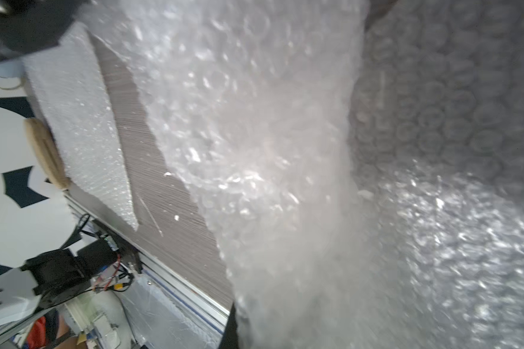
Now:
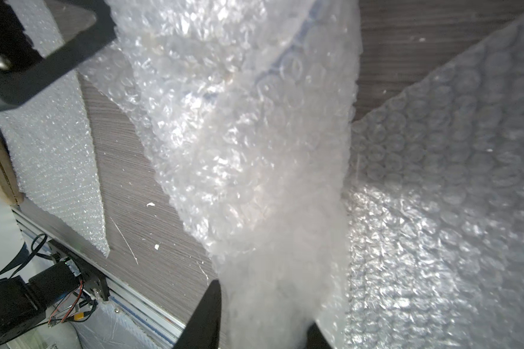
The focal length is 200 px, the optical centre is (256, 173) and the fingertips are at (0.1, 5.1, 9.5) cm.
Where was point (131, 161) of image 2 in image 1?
[146, 131]
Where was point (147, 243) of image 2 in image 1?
[168, 214]
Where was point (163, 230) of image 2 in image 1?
[180, 199]
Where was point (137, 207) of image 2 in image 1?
[156, 178]
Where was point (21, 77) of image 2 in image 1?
[20, 21]
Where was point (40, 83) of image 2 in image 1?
[43, 30]
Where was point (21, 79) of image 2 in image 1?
[21, 23]
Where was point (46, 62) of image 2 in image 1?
[45, 6]
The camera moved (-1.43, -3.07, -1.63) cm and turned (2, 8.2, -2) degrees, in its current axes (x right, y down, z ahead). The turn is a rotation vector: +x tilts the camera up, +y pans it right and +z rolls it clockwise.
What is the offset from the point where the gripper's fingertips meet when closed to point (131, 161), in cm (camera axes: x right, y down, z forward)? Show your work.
Match in image 1: (146, 131)
Lens distortion: small
Corrected for the turn = (146, 131) rotated by (-2, -8.2, 2) degrees = (108, 130)
Disparity in y = 130 - 161 = -31 px
Pixels from centre = 130 - 173 = -43 px
Depth = (focal length × move down - pixels from centre × move ahead) / disparity = (200 × (-3.07) - (-43) × (-1.63)) / (-31) = (-614 - 70.09) / (-31) = -684.09 / (-31) = 22.1 cm
Right of the camera = (x - centre x) × depth / focal length = (131 - 256) × 22.1 / 200 = -13.8 cm
Down from the camera = (y - centre y) × depth / focal length = (161 - 173) × 22.1 / 200 = -1.3 cm
From the fingertips = (right, down, depth) - fingertips = (-13.8, -1.3, 22.1) - (0.1, 5.1, 9.5) = (-13.9, -6.4, 12.6) cm
Between the fingers? no
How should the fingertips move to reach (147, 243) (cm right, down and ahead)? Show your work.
Match in image 1: (168, 214)
Lens distortion: small, but non-square pixels can throw off triangulation
Depth by eye ≈ 27.0 cm
Right of the camera ≈ -14.7 cm
Down from the camera ≈ 8.7 cm
From the fingertips = (right, down, depth) - fingertips = (-14.7, 8.7, 27.0) - (0.1, 5.1, 9.5) = (-14.8, 3.6, 17.5) cm
Between the fingers? no
